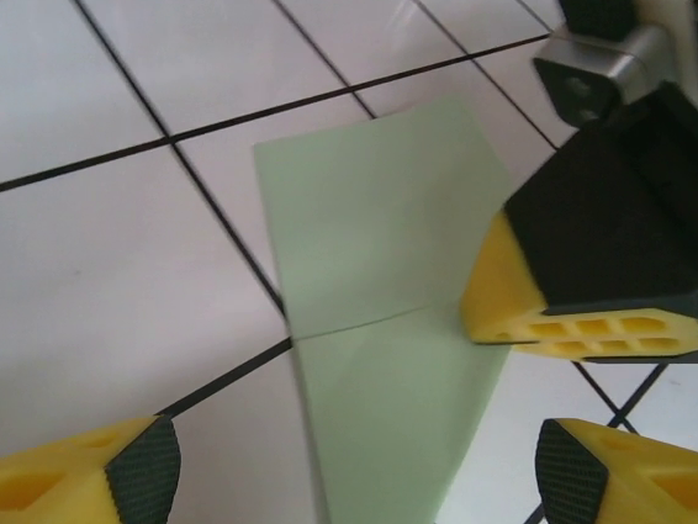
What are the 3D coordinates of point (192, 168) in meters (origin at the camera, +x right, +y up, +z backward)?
(-0.064, 0.038, -0.200)

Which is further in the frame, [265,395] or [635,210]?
[265,395]

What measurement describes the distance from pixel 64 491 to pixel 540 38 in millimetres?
389

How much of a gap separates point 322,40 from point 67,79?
0.431 feet

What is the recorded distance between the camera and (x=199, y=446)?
0.492 feet

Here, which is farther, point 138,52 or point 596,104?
point 138,52

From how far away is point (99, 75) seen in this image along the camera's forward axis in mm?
208

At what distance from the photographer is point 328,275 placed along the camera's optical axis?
19.5 cm

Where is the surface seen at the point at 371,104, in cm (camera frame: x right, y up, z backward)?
(1.2, 8.3, -25.5)

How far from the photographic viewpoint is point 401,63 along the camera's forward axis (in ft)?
0.924

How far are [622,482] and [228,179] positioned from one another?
0.174m

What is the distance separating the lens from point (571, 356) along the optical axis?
0.152 metres

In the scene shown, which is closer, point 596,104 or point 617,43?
point 617,43

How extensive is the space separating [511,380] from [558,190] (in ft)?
0.309

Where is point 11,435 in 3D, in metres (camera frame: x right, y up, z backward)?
(-0.095, -0.049, -0.136)

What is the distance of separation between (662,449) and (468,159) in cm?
20.1

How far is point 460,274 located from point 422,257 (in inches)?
0.75

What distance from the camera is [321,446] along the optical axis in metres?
0.162

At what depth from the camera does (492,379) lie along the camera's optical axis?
7.69 inches

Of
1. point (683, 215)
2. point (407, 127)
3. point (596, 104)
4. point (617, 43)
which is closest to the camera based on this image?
point (683, 215)

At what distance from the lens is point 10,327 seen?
149mm

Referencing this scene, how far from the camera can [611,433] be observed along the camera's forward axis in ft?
0.269

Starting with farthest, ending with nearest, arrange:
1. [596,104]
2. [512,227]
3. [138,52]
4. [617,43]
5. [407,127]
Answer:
[407,127] > [138,52] > [596,104] > [617,43] > [512,227]
